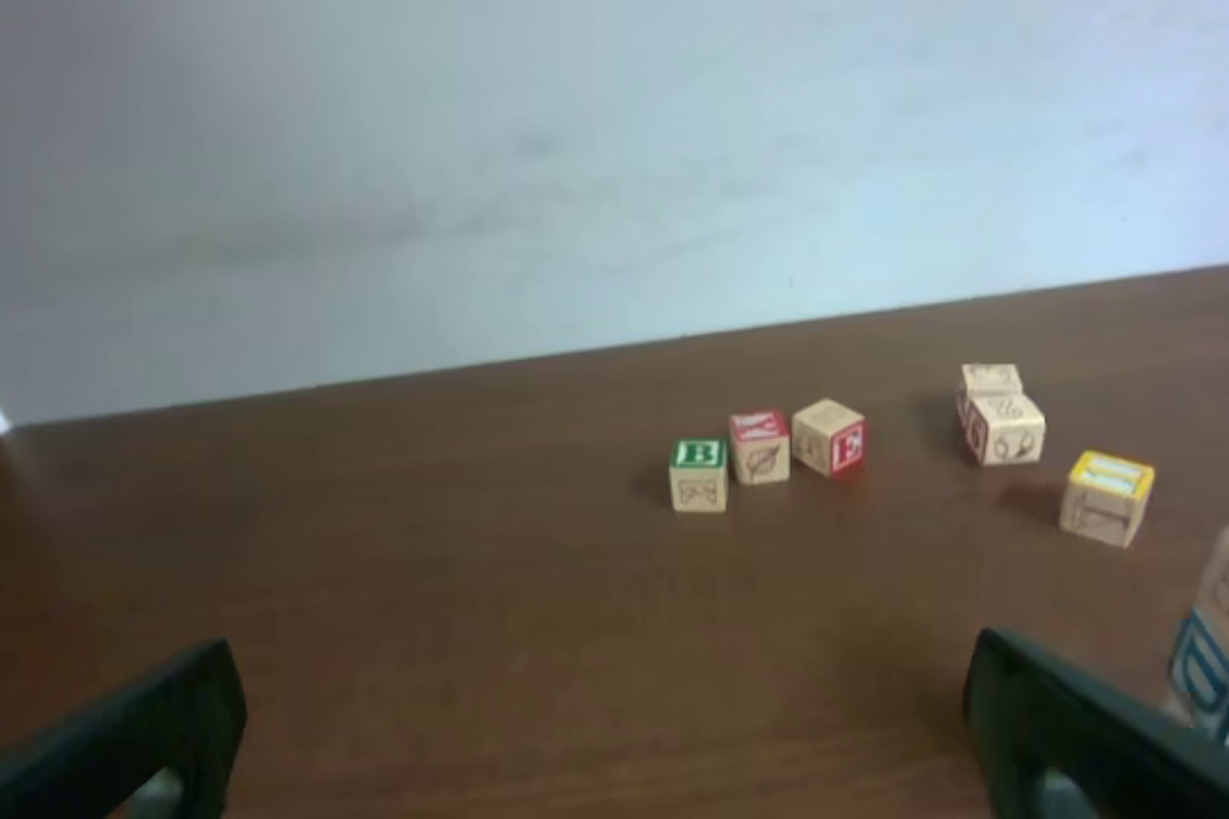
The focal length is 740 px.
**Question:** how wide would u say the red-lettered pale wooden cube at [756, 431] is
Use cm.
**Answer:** 3.2 centimeters

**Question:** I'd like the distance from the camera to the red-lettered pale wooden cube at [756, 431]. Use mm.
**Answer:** 428 millimeters

